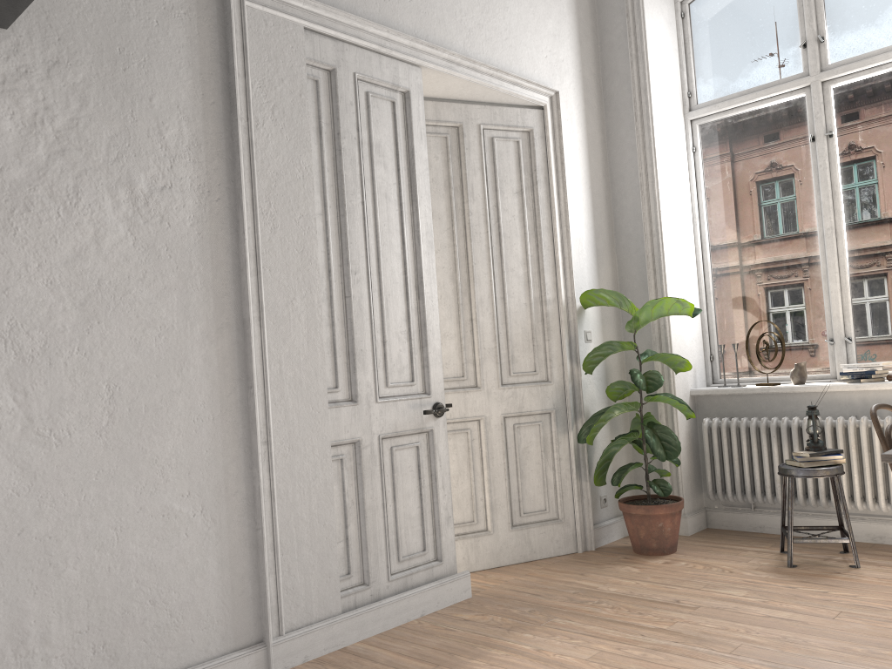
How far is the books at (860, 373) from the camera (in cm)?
462.5
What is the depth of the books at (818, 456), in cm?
430.0
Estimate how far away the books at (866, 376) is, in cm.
462.7
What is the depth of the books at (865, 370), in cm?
461.6
